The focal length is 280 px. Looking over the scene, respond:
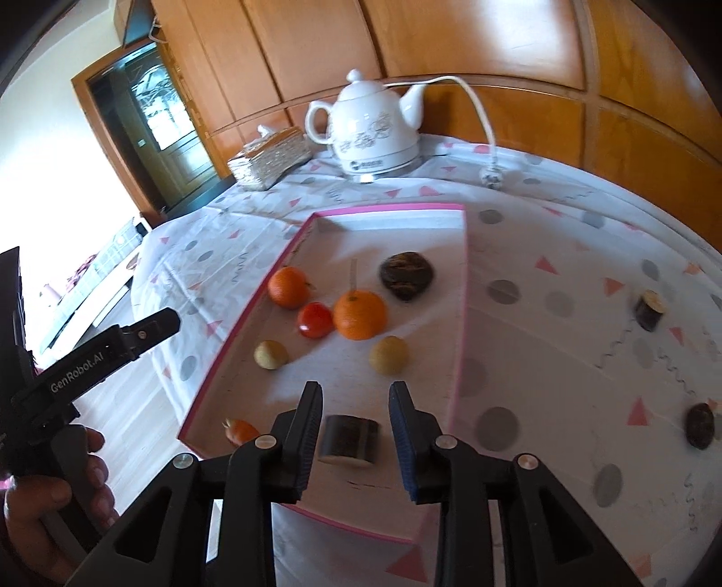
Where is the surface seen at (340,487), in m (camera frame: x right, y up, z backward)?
(-0.009, -0.110, -0.153)

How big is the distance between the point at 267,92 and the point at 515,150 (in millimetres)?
719

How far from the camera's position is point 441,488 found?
0.204 feet

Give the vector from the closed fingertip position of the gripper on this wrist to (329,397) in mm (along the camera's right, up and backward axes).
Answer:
(-20, -24, -68)

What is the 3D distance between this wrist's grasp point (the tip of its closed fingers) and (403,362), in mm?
65

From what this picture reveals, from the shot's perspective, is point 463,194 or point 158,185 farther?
point 158,185

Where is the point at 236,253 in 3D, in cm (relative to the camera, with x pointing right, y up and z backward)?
(-18.1, 9.3, -39.1)

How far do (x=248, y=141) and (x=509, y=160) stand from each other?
97.1 cm

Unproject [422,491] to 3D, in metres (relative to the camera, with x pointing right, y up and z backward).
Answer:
(0.018, -0.048, -0.063)

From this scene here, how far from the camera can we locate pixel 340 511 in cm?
14.2

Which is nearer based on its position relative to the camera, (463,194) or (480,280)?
(480,280)

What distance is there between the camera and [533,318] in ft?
0.64

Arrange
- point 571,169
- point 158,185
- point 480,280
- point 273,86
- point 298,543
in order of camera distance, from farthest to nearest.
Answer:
point 158,185, point 273,86, point 571,169, point 480,280, point 298,543

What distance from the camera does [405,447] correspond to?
0.08 m

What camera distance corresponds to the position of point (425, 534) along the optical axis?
122mm

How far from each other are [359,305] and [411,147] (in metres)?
0.34

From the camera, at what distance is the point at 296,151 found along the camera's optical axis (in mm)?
566

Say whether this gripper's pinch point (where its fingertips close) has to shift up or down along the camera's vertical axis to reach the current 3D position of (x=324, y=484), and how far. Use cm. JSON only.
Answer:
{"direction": "down", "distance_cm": 7.4}

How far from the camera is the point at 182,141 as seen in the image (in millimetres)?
2856

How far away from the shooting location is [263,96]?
2.095ft

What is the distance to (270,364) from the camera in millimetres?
213

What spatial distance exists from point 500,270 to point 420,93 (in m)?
0.32

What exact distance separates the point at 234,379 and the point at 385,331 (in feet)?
0.46

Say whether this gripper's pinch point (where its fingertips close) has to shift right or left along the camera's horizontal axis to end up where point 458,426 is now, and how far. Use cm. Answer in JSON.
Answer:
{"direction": "right", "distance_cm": 6.6}

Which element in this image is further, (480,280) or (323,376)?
(480,280)

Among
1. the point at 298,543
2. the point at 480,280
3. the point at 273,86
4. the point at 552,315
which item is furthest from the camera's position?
the point at 273,86

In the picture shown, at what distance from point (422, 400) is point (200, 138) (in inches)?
118.29
